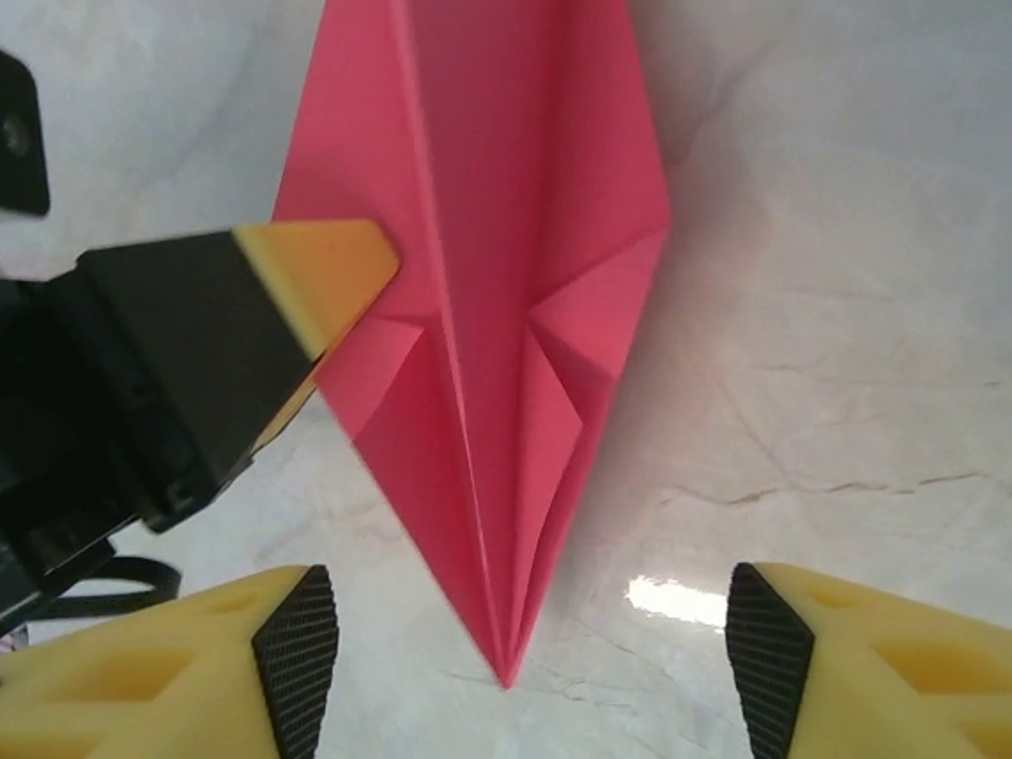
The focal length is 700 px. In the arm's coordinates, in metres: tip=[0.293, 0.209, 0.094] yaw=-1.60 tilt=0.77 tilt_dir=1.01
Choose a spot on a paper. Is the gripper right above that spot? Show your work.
Paper: pixel (536, 167)
Where the gripper would land: (770, 462)
Error right in the image ~ -0.047 m
Error up in the image ~ 0.069 m
Image right, in the arm's axes = (cos(yaw), sin(yaw)) = (cos(-1.60), sin(-1.60)) = (-0.029, -1.000)
Image up, in the arm's axes = (-sin(yaw), cos(yaw)) = (1.000, -0.029)
Move = error right * image right + error up * image up = -0.047 * (-0.029, -1.000) + 0.069 * (1.000, -0.029) = (0.070, 0.045) m
Target = tip + move = (0.293, 0.209) + (0.070, 0.045) = (0.363, 0.254) m
Distance to move = sqrt(0.070**2 + 0.045**2) = 0.083 m
Lined up (within 0.02 m)? 0.083 >= 0.02, so no
